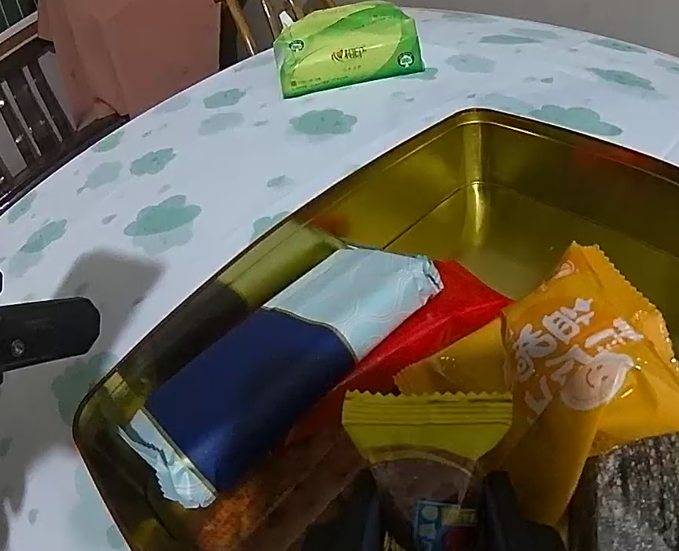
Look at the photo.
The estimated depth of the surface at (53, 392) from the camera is 232 millimeters.
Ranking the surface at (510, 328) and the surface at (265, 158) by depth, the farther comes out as the surface at (265, 158).
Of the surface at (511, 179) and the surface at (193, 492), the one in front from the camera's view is the surface at (193, 492).
